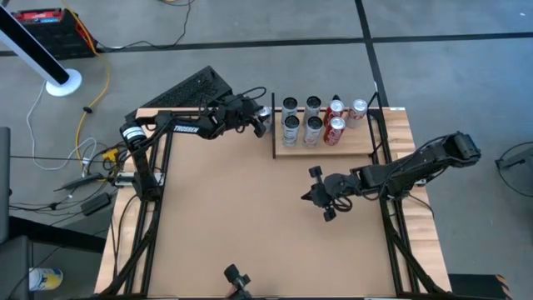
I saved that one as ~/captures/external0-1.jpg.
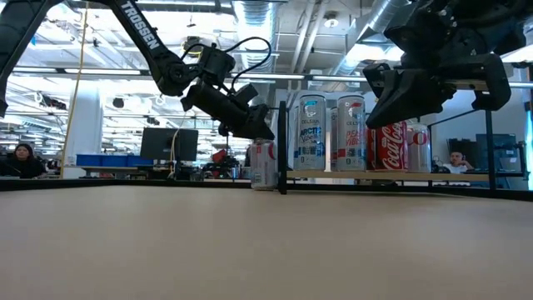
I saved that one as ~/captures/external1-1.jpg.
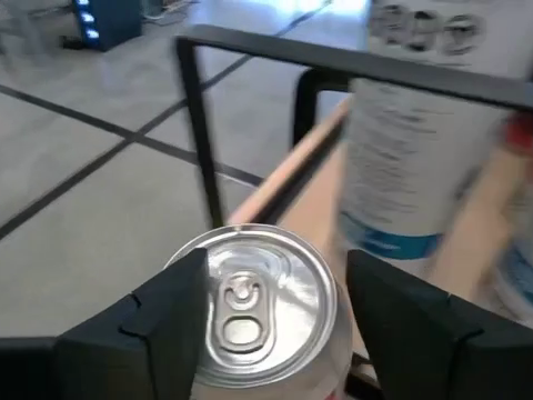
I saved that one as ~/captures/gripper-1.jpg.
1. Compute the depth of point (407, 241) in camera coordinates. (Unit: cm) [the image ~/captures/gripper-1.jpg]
Approximately 16.6 centimetres
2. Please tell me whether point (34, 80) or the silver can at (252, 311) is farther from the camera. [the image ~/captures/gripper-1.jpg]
Point (34, 80)
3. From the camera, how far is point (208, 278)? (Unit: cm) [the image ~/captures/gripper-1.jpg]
Approximately 10.0 centimetres
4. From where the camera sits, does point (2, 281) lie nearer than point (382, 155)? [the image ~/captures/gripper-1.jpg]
No
